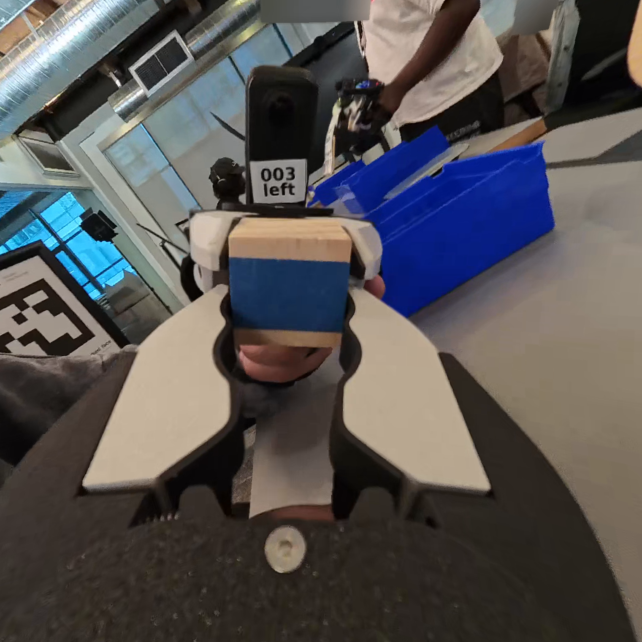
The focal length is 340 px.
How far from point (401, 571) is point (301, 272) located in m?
0.081

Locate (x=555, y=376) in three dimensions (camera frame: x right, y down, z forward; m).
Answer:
(0.167, 0.040, 0.264)

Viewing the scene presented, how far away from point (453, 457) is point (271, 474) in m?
0.297

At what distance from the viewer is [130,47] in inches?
141.69

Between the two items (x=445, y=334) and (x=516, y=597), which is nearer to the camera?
(x=516, y=597)

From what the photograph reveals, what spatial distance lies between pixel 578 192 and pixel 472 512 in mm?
563

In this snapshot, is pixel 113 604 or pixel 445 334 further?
pixel 445 334

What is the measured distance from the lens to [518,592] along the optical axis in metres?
0.049

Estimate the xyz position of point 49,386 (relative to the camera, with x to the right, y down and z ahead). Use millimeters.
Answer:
(-288, 69, 333)

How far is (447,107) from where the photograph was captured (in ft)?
3.820

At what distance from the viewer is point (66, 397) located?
1.111 feet

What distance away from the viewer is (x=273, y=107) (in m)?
0.206

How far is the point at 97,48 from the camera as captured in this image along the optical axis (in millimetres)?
2647

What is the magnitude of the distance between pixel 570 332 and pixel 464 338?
0.271 feet

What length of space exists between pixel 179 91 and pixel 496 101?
4.635 m

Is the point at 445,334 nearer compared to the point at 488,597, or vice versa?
the point at 488,597

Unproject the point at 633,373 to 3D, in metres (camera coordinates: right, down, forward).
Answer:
(0.196, 0.033, 0.238)

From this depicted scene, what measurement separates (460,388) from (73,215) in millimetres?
5545

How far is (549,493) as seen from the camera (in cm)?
6.5

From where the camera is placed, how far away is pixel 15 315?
57.7 cm

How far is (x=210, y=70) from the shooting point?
4303mm
